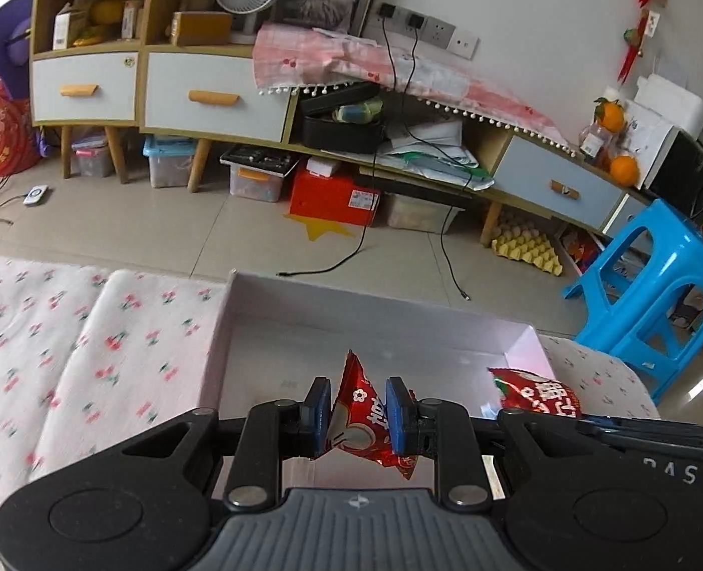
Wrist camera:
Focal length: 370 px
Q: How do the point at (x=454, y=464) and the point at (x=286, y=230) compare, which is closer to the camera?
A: point at (x=454, y=464)
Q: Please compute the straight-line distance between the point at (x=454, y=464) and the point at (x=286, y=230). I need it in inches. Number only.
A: 34.6
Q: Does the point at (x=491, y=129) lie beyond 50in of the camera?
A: No.
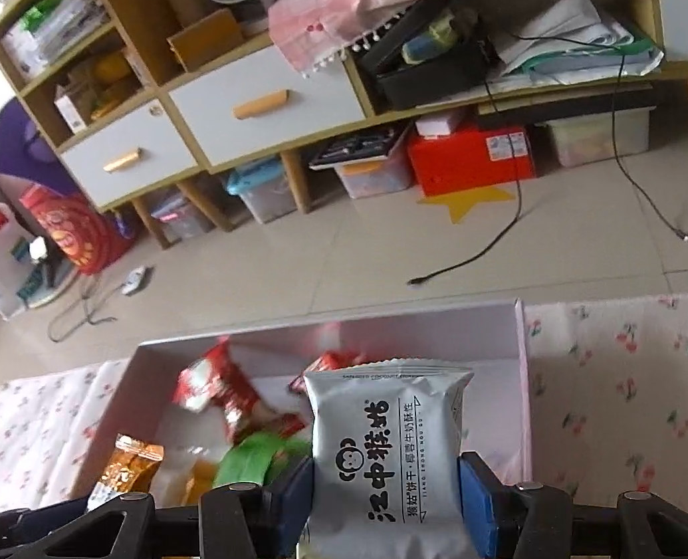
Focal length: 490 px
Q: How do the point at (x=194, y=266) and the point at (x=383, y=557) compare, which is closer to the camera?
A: point at (x=383, y=557)
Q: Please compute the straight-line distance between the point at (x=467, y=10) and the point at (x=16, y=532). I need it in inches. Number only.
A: 34.8
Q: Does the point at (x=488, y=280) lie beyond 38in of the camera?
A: No.
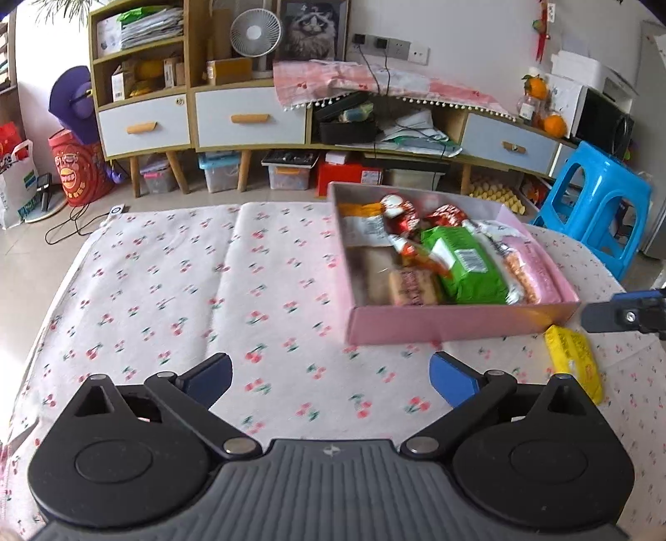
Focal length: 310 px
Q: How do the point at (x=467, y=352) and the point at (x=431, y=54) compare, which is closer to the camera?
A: point at (x=467, y=352)
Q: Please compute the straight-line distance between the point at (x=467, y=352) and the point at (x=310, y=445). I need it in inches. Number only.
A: 8.7
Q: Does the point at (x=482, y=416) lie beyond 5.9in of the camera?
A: No.
